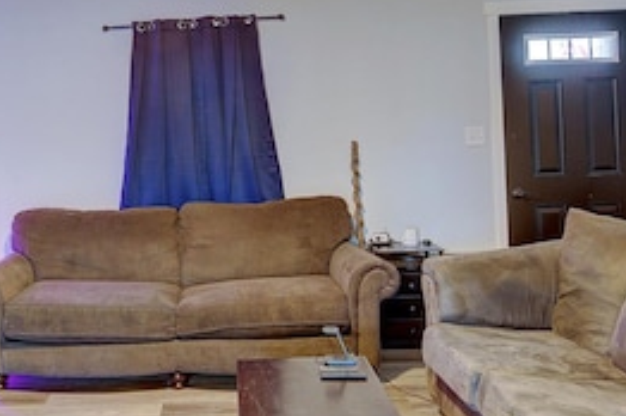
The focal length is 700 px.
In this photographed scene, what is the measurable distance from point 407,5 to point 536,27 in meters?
0.83

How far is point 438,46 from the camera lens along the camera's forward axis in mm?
4742

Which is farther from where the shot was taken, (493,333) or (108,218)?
(108,218)

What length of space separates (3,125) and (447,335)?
309cm

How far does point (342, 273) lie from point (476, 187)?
4.46 ft

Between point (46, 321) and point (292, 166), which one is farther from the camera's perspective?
point (292, 166)

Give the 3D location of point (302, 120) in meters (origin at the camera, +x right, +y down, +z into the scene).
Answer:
(-0.09, -0.58, 4.65)

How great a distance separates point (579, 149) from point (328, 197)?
5.45 feet

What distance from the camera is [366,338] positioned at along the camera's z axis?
3.79 metres

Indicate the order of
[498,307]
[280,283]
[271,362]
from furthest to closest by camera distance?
1. [280,283]
2. [498,307]
3. [271,362]

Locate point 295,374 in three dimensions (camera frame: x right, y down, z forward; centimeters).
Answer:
(-8, 58, 258)

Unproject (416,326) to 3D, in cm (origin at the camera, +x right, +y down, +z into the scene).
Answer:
(56, 67, 435)

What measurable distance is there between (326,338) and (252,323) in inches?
16.2

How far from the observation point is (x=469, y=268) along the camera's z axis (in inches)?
130

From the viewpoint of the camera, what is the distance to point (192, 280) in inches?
164

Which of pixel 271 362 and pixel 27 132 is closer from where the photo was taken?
pixel 271 362

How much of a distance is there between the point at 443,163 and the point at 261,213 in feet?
4.19

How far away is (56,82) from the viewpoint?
174 inches

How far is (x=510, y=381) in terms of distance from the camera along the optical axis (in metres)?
2.55

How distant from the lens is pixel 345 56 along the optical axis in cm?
466

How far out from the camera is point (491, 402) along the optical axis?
2559 mm

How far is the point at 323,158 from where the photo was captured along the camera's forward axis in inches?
185

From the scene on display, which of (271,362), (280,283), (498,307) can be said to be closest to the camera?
(271,362)
